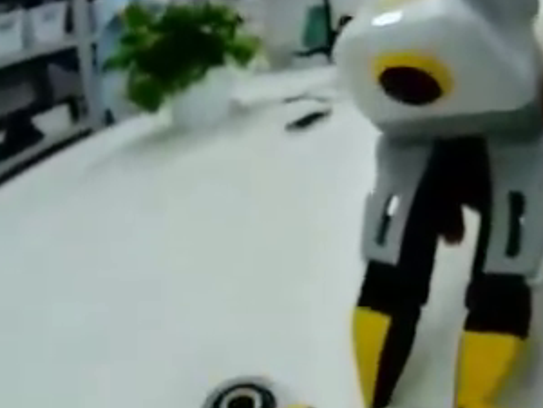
<question>Please report the distance between the lens and the spot at pixel (x=286, y=369). [centimetres] Number only.</question>
<answer>19.2</answer>
<question>which one is more distant the spot at pixel (x=183, y=205) or the spot at pixel (x=326, y=321)</question>
<answer>spot at pixel (x=183, y=205)</answer>
<question>Camera-to-spot at pixel (x=368, y=149) range, in centimetres? Number only.</question>
<answer>50.2</answer>
<question>how far is it the spot at pixel (x=326, y=321) to the spot at pixel (x=460, y=4)
[centimetres] Number only.</question>
<answer>18.1</answer>
<question>What is the depth value of the spot at pixel (x=69, y=158), in centimetres? Number only.</question>
<answer>95.1</answer>
<question>Please tell me the depth of the spot at pixel (x=460, y=4) as seen from the camera. [centimetres] Number only.</question>
<answer>10.2</answer>
<question>For this image, determine the depth of the spot at pixel (x=266, y=305). [centimetres] Number only.</question>
<answer>24.6</answer>
<question>Any idea how far the spot at pixel (x=69, y=158) is from the spot at pixel (x=266, y=305), in centimetres? Number only.</question>
<answer>92.0</answer>
